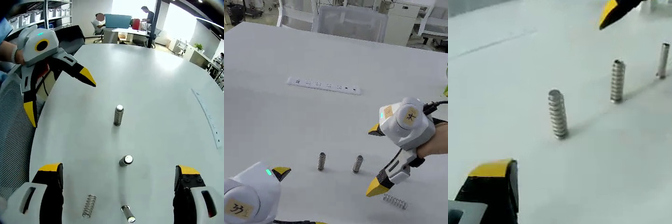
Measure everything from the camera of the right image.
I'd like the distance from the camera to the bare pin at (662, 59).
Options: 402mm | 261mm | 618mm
261mm
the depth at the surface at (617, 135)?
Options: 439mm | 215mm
215mm
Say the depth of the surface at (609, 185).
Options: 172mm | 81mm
172mm
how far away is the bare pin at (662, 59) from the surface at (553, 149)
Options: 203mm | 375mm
203mm
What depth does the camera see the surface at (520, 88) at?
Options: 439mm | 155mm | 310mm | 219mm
310mm
